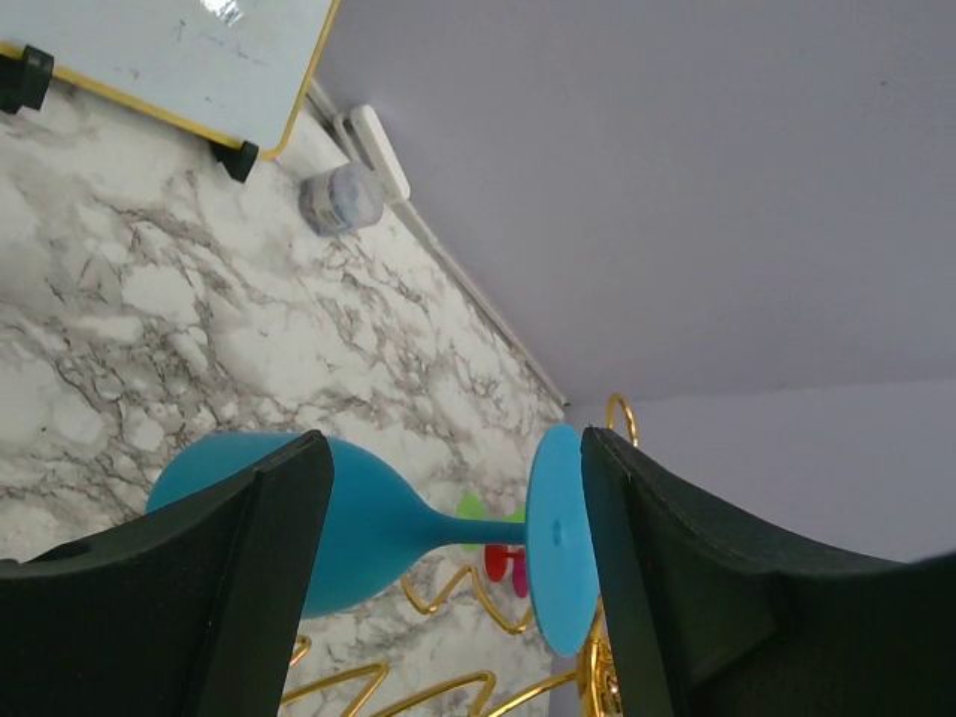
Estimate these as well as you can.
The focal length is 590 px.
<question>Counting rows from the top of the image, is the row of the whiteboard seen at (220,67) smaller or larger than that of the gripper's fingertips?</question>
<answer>smaller</answer>
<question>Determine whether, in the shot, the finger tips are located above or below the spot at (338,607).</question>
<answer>above</answer>
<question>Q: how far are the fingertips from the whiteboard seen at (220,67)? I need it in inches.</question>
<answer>15.0 in</answer>
